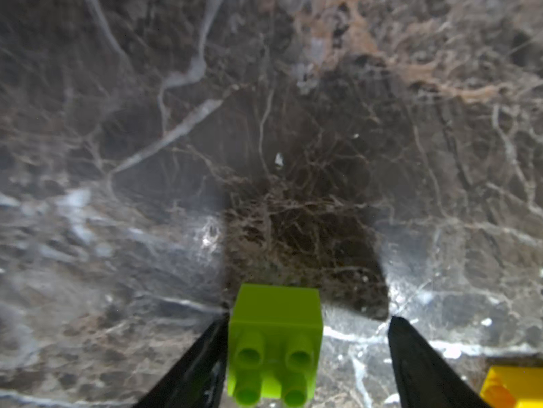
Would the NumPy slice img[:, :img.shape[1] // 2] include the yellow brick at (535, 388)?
no
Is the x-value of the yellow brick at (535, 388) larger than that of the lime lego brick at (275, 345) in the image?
yes
